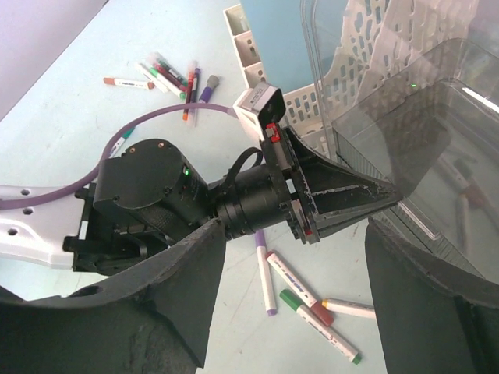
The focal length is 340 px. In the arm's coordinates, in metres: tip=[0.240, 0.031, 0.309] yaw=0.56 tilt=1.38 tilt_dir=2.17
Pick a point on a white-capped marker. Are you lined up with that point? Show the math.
White-capped marker: pixel (349, 308)
Spot straight below the gripper: (343, 313)
Error right in the picture: about 0.008 m
Error up in the picture: about 0.006 m
Picture right, in the arm's axes = (cos(yaw), sin(yaw)) = (cos(0.56), sin(0.56)) = (0.847, 0.531)
Picture up, in the arm's axes = (-sin(yaw), cos(yaw)) = (-0.531, 0.847)
Move = error right * picture right + error up * picture up = 0.008 * (0.847, 0.531) + 0.006 * (-0.531, 0.847) = (0.004, 0.009) m
Goal = tip + move = (0.240, 0.031) + (0.004, 0.009) = (0.244, 0.040) m
Length of the move = sqrt(0.004^2 + 0.009^2) = 0.010 m
Lined up (within 0.02 m)? 0.010 < 0.02, so yes
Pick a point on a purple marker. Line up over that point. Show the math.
Purple marker: pixel (260, 245)
Spot straight below the gripper: (343, 313)
Error right in the picture: about -0.109 m
Error up in the picture: about 0.091 m
Picture right, in the arm's axes = (cos(yaw), sin(yaw)) = (cos(0.56), sin(0.56)) = (0.847, 0.531)
Picture up, in the arm's axes = (-sin(yaw), cos(yaw)) = (-0.531, 0.847)
Move = error right * picture right + error up * picture up = -0.109 * (0.847, 0.531) + 0.091 * (-0.531, 0.847) = (-0.141, 0.019) m
Goal = tip + move = (0.240, 0.031) + (-0.141, 0.019) = (0.099, 0.050) m
Length of the move = sqrt((-0.141)^2 + 0.019^2) = 0.142 m
Lined up to begin with (within 0.02 m)? 0.142 >= 0.02, so no
